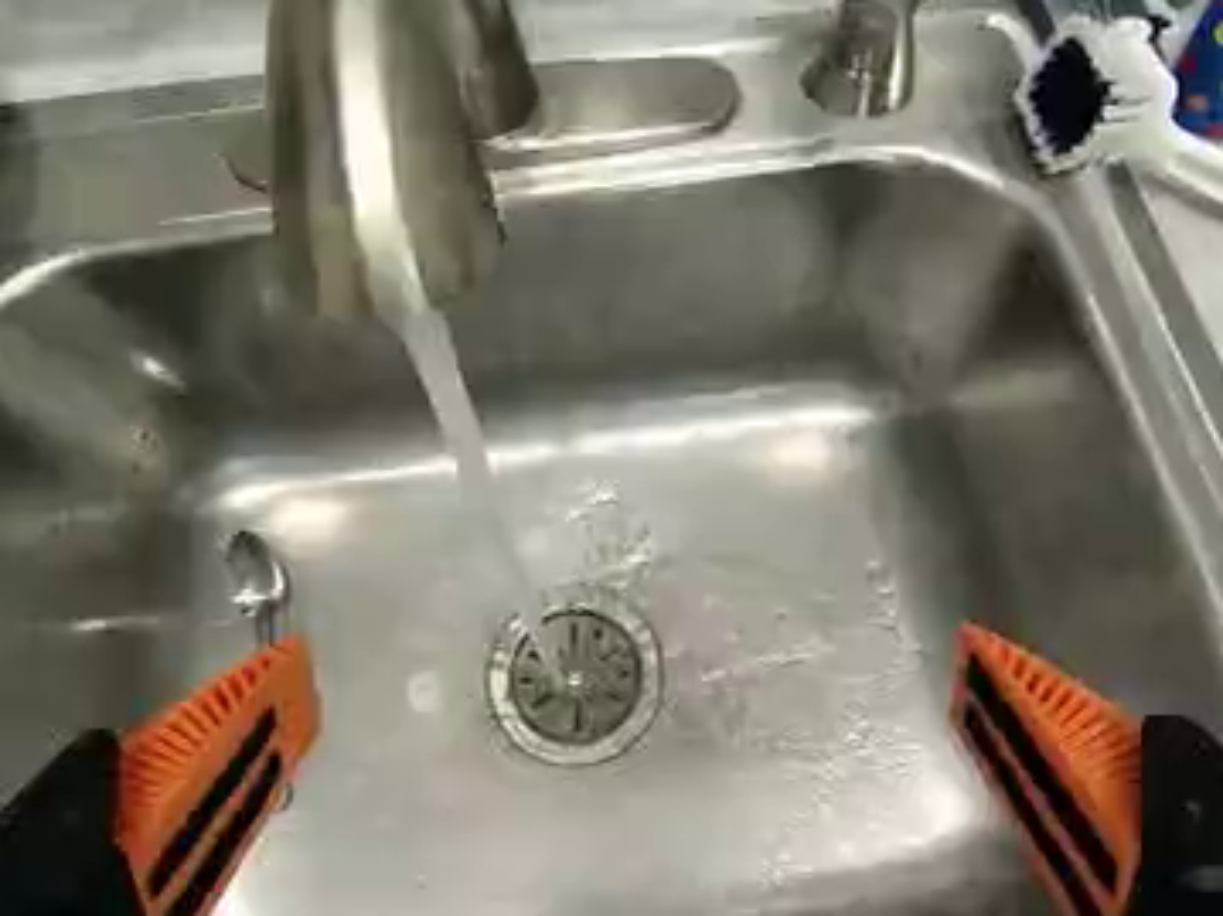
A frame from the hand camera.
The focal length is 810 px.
width of the drain (cm) = 11.0
the sink depth (from camera) (cm) = 53.9
